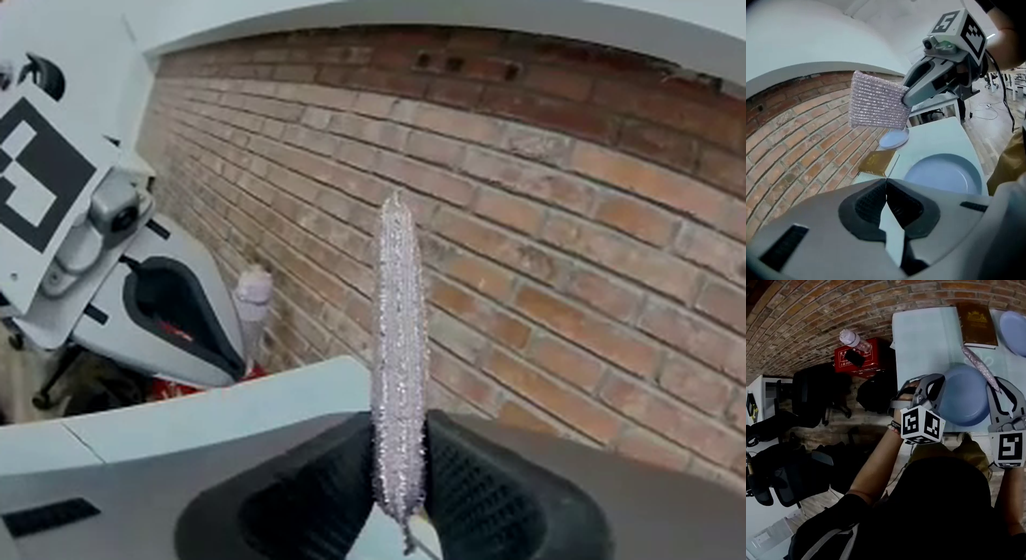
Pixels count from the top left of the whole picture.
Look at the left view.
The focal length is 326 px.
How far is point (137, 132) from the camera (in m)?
1.90
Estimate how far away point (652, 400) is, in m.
0.37
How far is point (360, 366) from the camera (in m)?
0.63
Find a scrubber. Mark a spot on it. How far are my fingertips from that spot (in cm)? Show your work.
Where the fingertips would meet: at (376, 405), depth ≈ 10.7 cm
Scrubber: at (396, 345), depth ≈ 11.4 cm
Ahead = object depth − fingertip depth = 11.4 − 10.7 = 0.7 cm
Right of the fingertips ≈ 0.7 cm
Down from the fingertips ≈ -2.0 cm
Total distance = √(ahead² + right² + down²) = √(0.7² + 0.7² + (-2.0)²) = 2.2 cm
